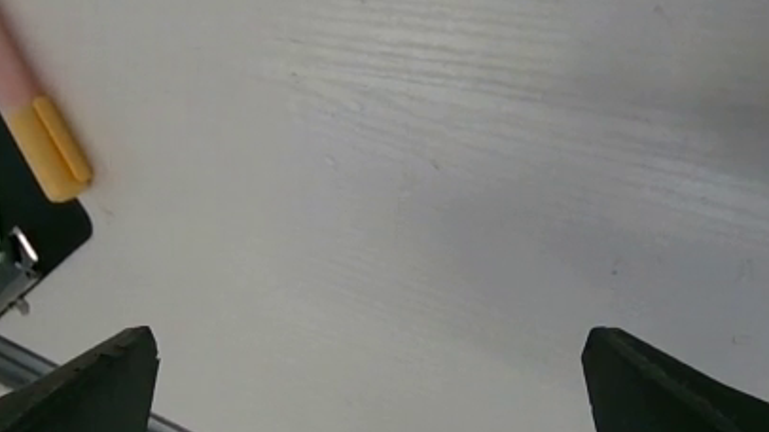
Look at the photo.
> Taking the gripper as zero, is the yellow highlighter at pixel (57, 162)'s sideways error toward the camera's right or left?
left
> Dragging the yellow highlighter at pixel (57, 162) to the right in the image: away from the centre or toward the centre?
toward the centre
